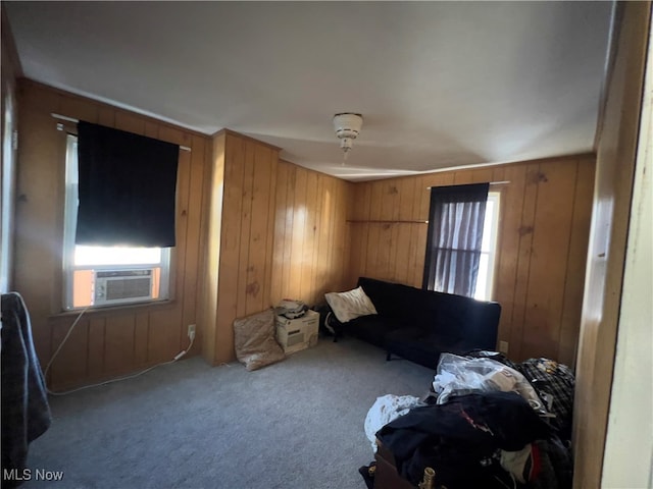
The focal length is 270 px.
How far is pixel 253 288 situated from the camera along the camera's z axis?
2.95 metres

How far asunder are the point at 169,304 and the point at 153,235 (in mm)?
691

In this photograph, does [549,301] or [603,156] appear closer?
[603,156]

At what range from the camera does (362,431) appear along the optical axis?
1938 mm

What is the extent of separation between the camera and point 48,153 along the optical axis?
6.43 feet

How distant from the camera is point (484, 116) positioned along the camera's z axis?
1896 millimetres

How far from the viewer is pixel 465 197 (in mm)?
3230

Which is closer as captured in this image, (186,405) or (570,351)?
(186,405)

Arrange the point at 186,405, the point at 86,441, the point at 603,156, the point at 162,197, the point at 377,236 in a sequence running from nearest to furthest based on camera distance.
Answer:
the point at 603,156 < the point at 86,441 < the point at 186,405 < the point at 162,197 < the point at 377,236

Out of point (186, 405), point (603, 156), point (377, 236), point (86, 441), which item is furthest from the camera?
point (377, 236)

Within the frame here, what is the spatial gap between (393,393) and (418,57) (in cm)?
249

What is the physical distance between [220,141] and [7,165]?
1.45 metres

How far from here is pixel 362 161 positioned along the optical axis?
3.19 meters

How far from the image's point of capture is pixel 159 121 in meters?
2.43

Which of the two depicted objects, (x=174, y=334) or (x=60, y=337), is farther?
(x=174, y=334)

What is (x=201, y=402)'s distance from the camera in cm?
213

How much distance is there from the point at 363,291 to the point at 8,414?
332 centimetres

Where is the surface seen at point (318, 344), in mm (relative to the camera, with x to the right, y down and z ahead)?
(-95, 1252, 3379)

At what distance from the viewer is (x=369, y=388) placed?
8.11 ft

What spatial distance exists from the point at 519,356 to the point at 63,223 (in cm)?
436

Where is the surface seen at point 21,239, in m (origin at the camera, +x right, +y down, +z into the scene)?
(-2.11, -0.03, 1.88)

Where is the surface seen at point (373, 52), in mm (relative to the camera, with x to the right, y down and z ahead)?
(229, -928, 1310)

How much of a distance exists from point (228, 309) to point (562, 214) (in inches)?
137
